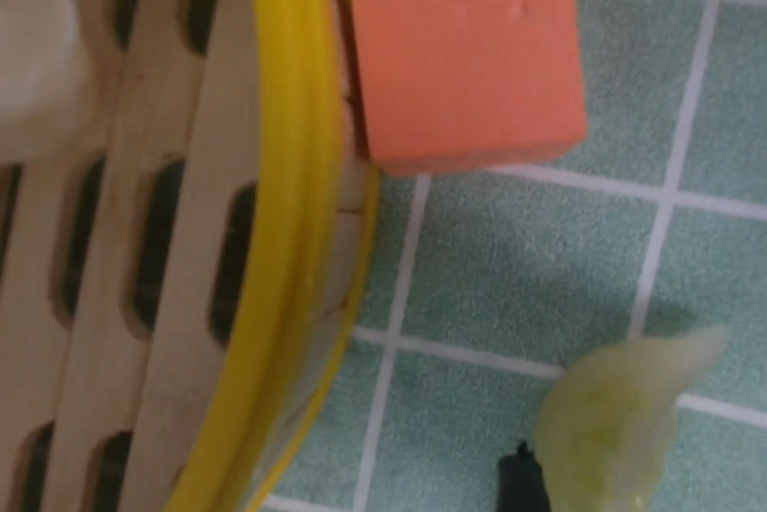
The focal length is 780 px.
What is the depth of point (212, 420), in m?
0.103
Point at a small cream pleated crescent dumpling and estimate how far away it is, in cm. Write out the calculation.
Location: (606, 426)
Edges: (535, 432), (661, 471)
Apparent span = √((661 - 535)² + (471 - 432)²) = 132 px
True span ≈ 2.5 cm
Distance from the camera = focal length · true span / apparent span = 780 · 2.5 / 132 = 14.8 cm
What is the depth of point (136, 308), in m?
0.150
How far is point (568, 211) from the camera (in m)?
0.161
